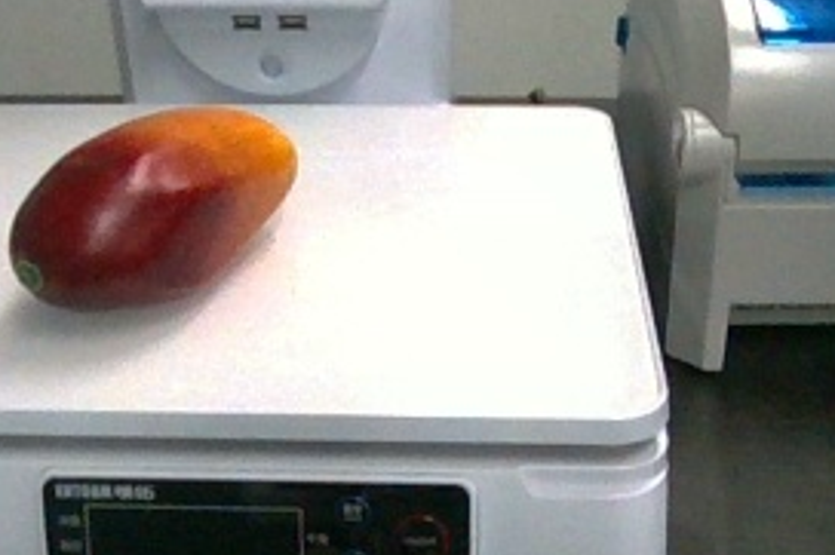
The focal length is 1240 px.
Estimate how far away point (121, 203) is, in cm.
39.6
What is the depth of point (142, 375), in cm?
38.8
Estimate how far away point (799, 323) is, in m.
0.598
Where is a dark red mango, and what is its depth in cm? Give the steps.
Pixel: (151, 203)
Endpoints: (132, 122), (176, 297)
Span in pixels = √((176 - 132)² + (297 - 122)²) = 180 px
Actual span ≈ 6.3 cm
Distance from the camera = focal length × actual span / span in pixels = 1240 × 6.3 / 180 = 43.4 cm
